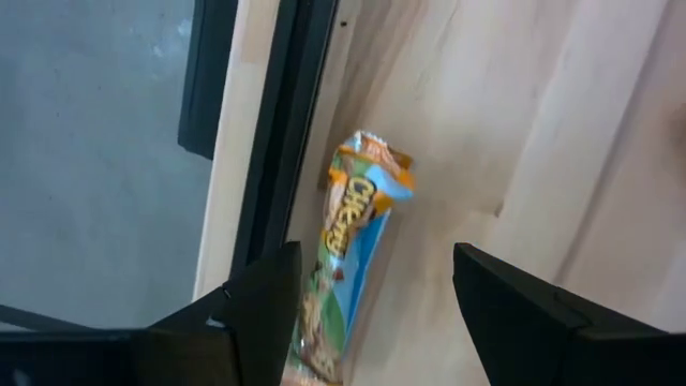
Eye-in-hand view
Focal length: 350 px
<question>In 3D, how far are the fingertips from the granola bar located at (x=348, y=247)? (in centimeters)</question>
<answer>3.8</answer>
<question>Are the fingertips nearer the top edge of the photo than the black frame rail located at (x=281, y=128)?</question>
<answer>no</answer>
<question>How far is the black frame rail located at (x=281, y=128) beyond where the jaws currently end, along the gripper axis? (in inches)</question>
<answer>1.8</answer>
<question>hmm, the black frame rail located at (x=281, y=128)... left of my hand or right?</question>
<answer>left</answer>
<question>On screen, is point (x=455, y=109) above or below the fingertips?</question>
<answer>above</answer>
